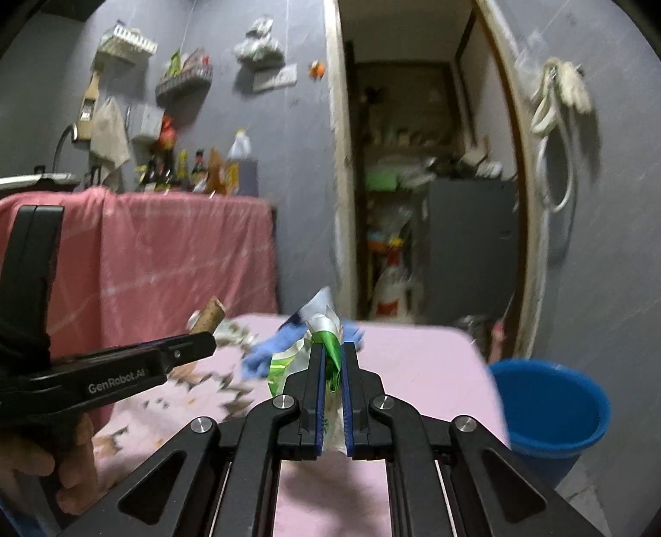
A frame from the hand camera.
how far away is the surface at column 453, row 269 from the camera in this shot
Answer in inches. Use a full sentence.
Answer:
The surface at column 453, row 269 has a depth from the camera of 46.1 inches.
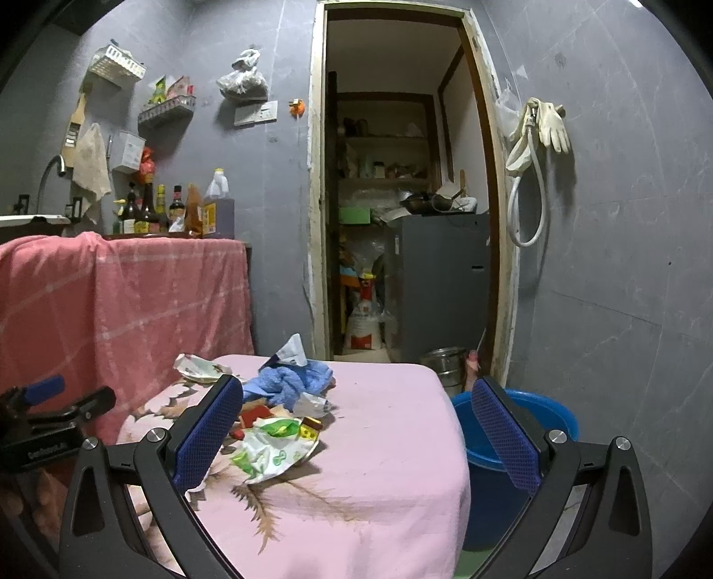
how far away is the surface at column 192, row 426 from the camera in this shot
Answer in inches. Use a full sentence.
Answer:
The surface at column 192, row 426 has a depth from the camera of 2.7 inches.
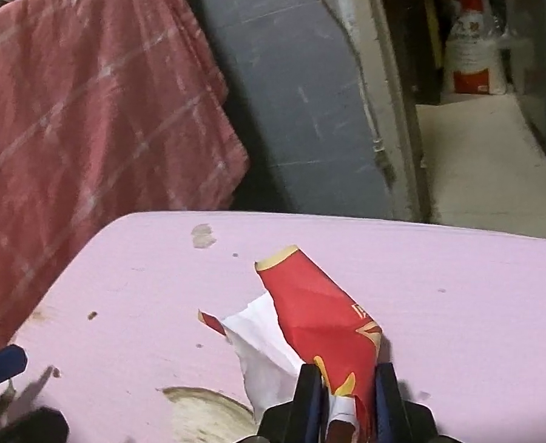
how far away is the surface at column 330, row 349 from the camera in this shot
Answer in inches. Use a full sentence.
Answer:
The surface at column 330, row 349 has a depth from the camera of 4.6 inches.
